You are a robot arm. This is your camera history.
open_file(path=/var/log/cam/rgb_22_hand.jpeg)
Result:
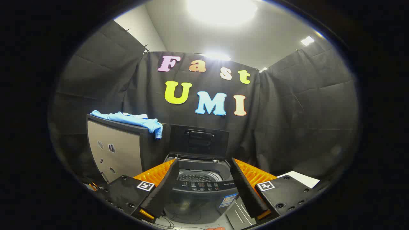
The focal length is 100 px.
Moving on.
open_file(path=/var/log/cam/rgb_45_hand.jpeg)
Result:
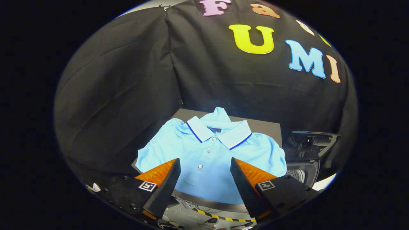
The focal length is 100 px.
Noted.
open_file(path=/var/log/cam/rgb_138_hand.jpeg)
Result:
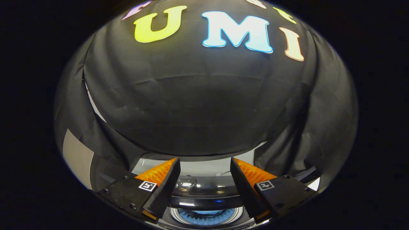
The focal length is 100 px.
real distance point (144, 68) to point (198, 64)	303 mm
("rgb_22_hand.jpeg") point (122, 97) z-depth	884 mm
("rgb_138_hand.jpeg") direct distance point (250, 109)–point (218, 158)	618 mm
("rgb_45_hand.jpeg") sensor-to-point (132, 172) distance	664 mm
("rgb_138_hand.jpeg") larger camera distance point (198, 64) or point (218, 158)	point (218, 158)
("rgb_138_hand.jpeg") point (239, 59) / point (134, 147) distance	1096 mm
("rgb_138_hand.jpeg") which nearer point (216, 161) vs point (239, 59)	point (239, 59)
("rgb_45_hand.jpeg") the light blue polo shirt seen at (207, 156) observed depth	231 mm
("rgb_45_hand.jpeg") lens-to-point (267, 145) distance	230 mm
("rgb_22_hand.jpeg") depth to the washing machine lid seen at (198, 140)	627 mm
